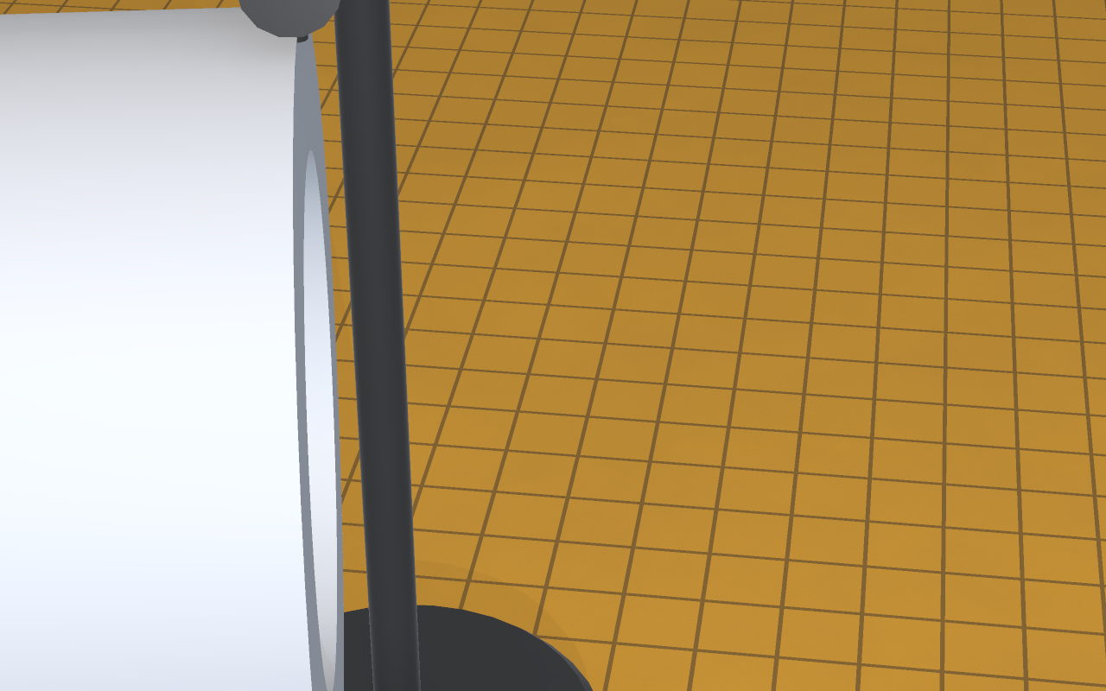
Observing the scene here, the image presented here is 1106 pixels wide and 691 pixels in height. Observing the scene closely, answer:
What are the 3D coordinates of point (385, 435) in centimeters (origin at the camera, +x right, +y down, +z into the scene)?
(-3.8, 2.0, 53.7)

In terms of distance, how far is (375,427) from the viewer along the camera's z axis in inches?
21.11

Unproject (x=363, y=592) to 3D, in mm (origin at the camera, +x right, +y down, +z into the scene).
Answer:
(-52, 68, 658)

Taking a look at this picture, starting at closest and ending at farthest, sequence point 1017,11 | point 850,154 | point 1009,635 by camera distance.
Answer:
1. point 1009,635
2. point 850,154
3. point 1017,11

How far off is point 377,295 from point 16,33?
21.6 centimetres

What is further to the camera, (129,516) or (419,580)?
(419,580)

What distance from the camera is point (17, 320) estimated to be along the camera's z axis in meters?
0.28

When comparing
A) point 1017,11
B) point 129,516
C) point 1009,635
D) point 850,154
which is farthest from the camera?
point 1017,11

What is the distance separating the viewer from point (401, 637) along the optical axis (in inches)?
22.36

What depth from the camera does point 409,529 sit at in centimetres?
55.5

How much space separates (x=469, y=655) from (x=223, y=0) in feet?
1.54

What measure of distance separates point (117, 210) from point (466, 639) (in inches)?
13.78

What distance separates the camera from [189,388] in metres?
0.28

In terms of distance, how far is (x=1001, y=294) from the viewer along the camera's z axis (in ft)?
2.60

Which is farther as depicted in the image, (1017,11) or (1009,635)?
(1017,11)

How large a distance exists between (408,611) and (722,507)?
0.15 meters

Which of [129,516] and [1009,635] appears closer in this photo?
[129,516]

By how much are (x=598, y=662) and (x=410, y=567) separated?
90 millimetres

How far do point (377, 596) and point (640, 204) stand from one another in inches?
12.46

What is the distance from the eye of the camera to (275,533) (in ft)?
0.91

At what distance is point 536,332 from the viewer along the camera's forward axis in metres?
0.78

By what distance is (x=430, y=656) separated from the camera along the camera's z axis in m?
0.61

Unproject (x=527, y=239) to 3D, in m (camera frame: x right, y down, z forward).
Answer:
(-0.009, -0.037, 0.828)
